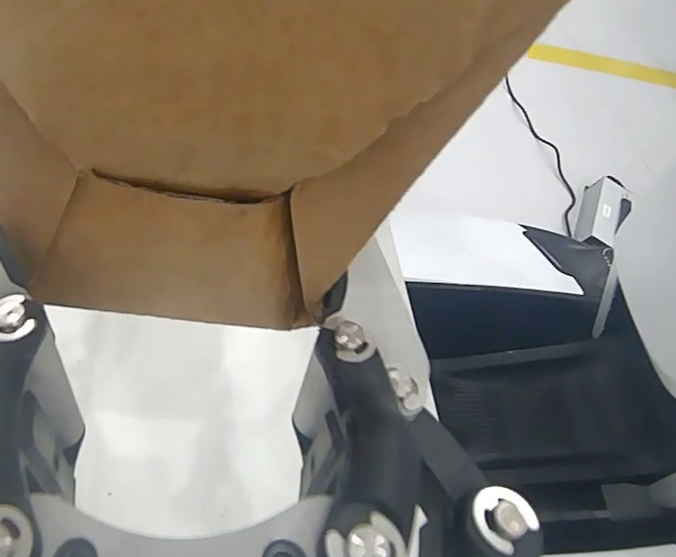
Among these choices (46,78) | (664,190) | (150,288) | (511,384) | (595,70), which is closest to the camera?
(46,78)

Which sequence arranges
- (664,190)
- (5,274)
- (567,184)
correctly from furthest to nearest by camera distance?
(567,184), (664,190), (5,274)

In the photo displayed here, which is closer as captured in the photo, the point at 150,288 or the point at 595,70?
the point at 150,288

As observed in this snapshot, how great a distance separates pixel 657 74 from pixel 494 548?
8.183 feet

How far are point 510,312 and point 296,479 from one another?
548 millimetres

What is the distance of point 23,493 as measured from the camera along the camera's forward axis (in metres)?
0.058

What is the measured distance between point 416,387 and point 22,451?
0.071 metres

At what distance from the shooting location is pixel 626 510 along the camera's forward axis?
2.631ft

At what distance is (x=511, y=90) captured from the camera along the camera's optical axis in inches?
67.77

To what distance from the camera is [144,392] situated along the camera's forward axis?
262mm

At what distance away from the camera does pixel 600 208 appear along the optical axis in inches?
58.07

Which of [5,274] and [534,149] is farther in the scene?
[534,149]

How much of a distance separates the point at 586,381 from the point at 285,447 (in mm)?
552

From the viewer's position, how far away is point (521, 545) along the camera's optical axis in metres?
0.083

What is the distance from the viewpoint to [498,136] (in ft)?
5.201

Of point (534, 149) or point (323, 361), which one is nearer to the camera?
point (323, 361)

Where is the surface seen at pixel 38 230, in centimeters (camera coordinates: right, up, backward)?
(-5.8, 0.9, -8.7)

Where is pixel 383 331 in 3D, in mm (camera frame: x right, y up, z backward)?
(9, -11, -111)

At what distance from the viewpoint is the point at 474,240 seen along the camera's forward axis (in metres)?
0.793

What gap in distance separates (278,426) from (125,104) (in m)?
0.254

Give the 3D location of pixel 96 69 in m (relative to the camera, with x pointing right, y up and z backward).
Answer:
(-0.029, 0.025, -0.053)

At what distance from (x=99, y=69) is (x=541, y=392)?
30.02 inches

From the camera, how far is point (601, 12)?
2.237 meters
